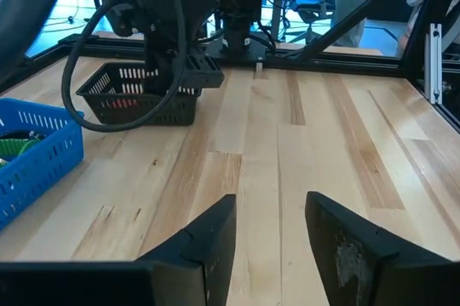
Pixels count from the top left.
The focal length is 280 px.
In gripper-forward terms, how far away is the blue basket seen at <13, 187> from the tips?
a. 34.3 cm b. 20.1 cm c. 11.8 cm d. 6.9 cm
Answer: c
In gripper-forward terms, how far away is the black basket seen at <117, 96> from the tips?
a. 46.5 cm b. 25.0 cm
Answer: b
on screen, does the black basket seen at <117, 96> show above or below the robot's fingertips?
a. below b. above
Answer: b
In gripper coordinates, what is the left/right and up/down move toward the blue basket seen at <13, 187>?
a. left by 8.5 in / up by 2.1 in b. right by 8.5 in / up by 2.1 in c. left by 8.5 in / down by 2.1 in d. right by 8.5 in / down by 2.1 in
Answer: c
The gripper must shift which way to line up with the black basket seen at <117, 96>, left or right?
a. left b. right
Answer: a
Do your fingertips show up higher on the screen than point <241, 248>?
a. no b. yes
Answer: b
